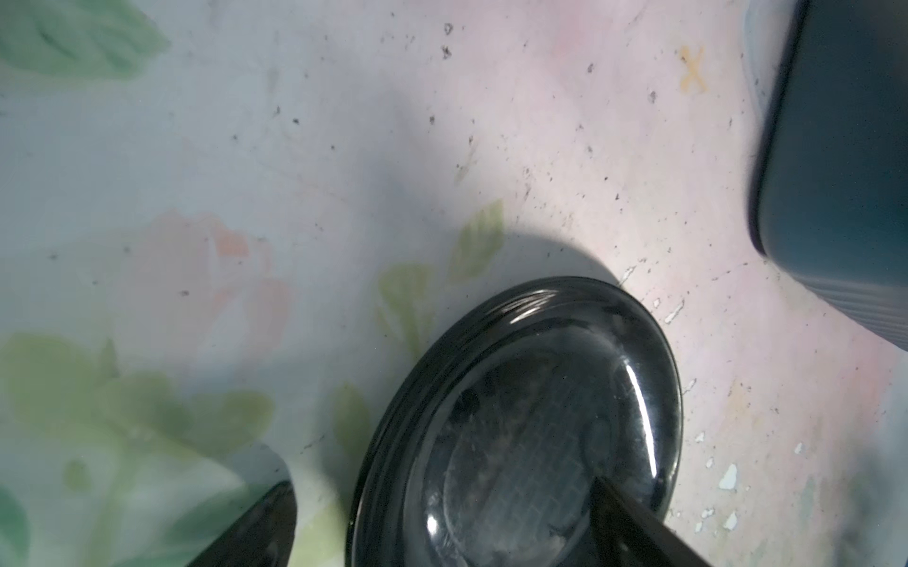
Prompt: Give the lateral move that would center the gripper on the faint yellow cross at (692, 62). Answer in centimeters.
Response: Right by 11.7 cm

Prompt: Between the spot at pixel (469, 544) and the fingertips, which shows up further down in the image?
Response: The spot at pixel (469, 544)

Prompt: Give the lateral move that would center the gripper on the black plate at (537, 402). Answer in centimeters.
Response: Right by 3.6 cm

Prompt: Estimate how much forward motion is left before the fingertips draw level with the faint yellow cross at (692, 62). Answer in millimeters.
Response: 115 mm

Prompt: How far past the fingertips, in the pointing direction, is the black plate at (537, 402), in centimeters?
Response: 2.8 cm

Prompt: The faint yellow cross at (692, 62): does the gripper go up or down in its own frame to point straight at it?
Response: Up

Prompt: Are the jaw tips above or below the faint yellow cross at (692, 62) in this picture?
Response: Below

